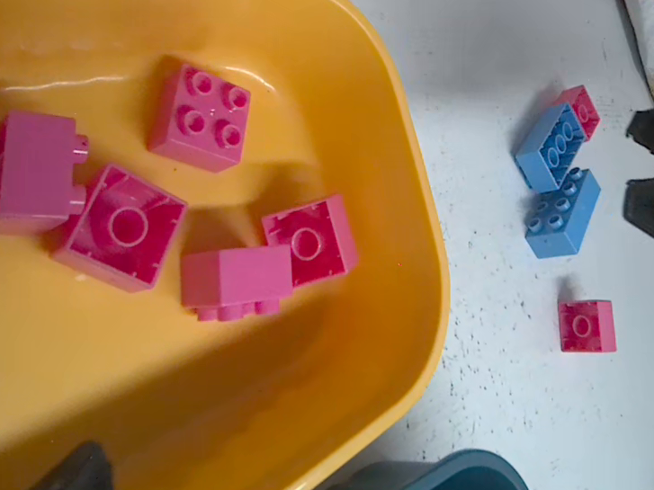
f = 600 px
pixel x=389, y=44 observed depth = 34.8 cm
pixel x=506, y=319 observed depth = 38.9 cm
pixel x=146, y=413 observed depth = 24.7 cm
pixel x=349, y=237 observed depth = 27.4 cm
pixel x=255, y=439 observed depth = 24.5 cm
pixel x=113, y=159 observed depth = 24.4 cm
